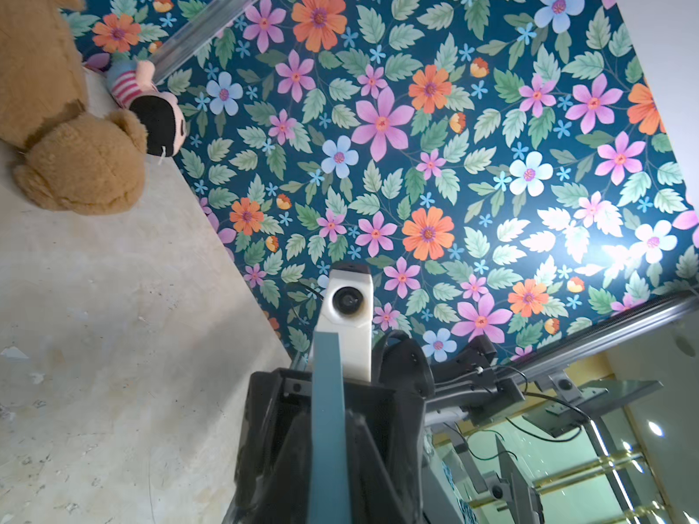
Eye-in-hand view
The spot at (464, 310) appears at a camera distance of 76.6 cm.
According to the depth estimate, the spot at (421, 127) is 67.5 cm from the camera.
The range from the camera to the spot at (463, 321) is 77.4 cm.
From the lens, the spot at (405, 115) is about 67.1 cm away.
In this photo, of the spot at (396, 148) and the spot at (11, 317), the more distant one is the spot at (396, 148).
